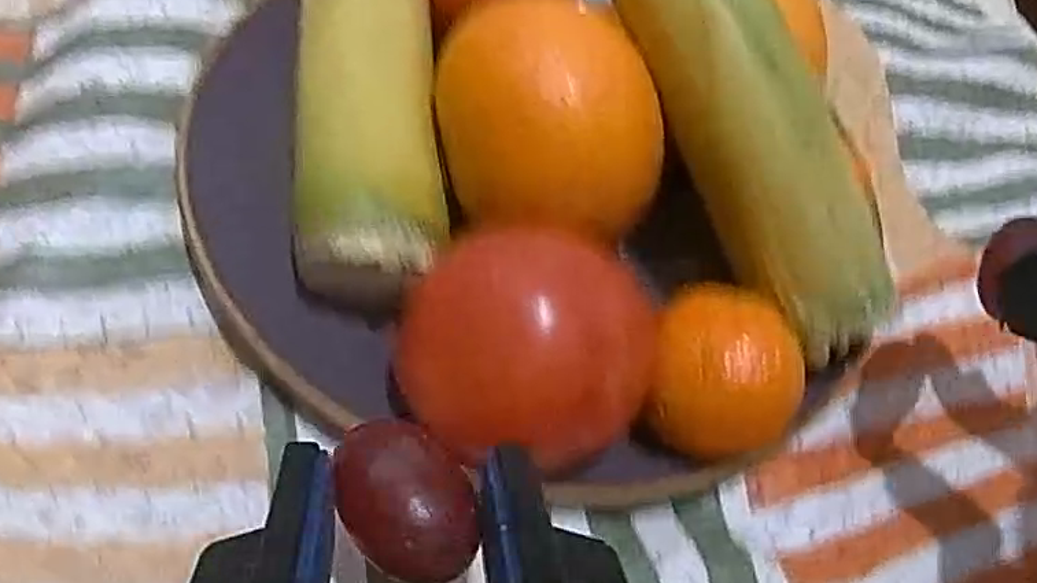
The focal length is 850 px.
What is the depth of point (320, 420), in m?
0.181
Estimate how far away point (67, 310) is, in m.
0.192
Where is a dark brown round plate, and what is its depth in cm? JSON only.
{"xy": [323, 351], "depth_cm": 18.0}
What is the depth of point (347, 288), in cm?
18.6
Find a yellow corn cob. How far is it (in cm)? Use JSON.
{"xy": [749, 115], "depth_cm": 16.8}
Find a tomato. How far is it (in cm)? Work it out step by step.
Location: (528, 332)
Edge pixels: (398, 330), (651, 364)
Size in pixels = √((651 − 398)² + (364 − 330)²) = 255 px
True size ≈ 4.9 cm
Depth = focal length × true size / size in pixels = 850 × 4.9 / 255 = 16.3 cm
